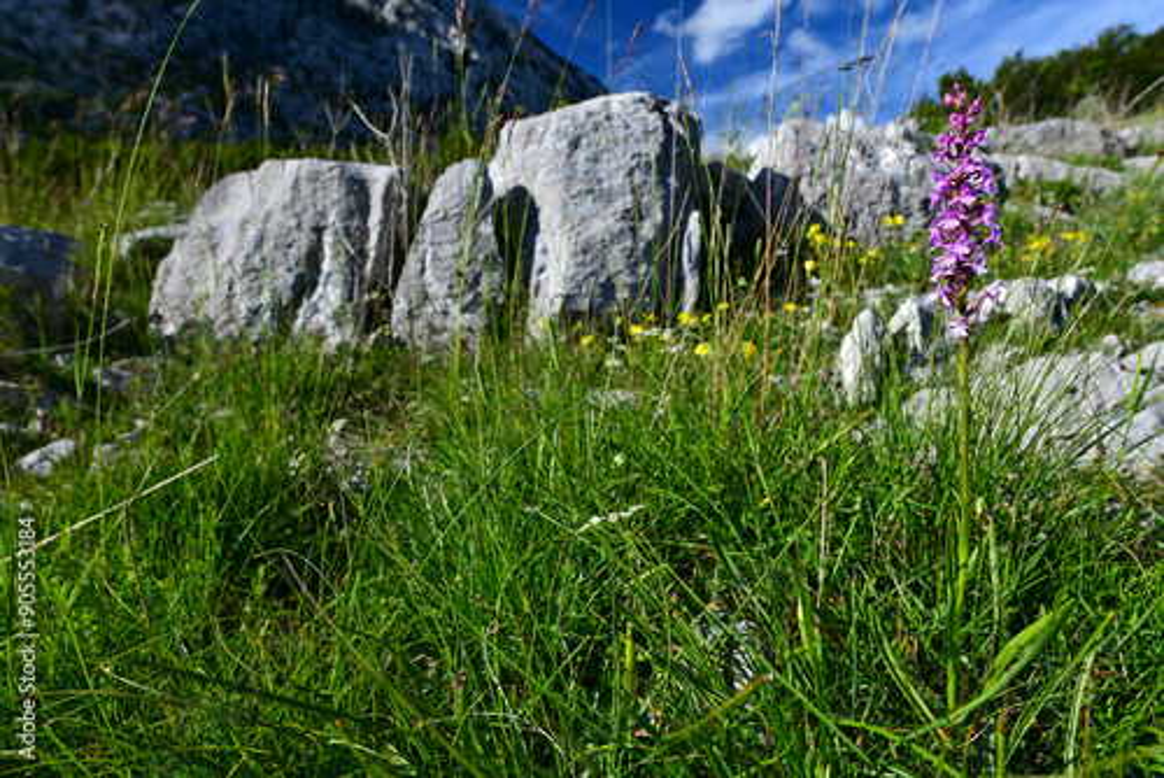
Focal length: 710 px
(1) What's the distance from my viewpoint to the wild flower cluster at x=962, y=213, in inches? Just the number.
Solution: 17.8
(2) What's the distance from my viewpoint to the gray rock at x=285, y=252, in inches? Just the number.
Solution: 61.2
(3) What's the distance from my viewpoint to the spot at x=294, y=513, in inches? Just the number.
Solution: 33.1
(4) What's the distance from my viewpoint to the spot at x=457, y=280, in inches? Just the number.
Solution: 57.5
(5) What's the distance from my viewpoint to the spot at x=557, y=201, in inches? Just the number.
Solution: 58.7
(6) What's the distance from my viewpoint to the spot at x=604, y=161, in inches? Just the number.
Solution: 58.3
